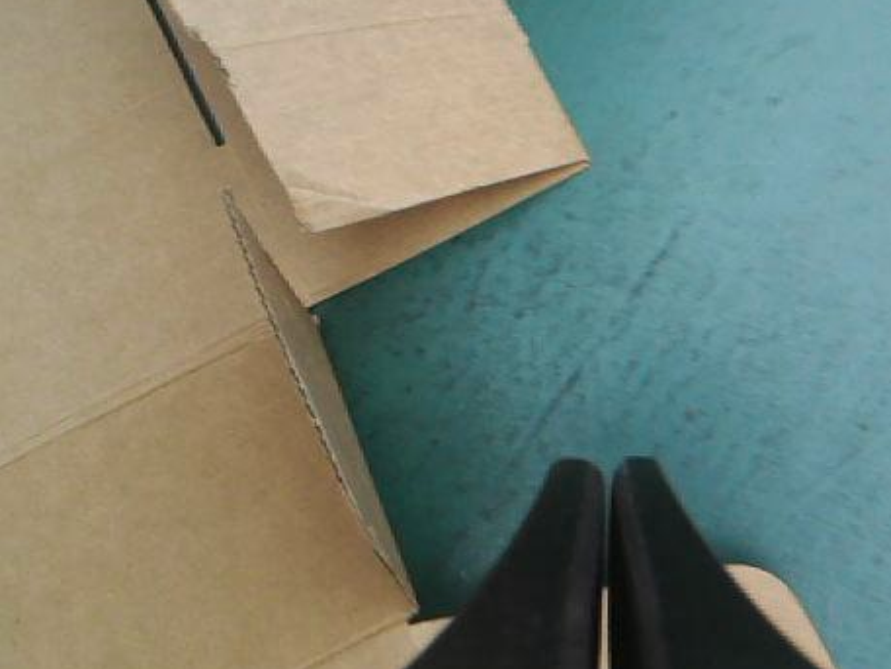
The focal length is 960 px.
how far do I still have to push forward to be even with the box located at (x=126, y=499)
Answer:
I'd say 0.152m.
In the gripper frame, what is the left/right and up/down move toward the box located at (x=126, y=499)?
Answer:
The gripper should go 0.144m left and 0.097m down.
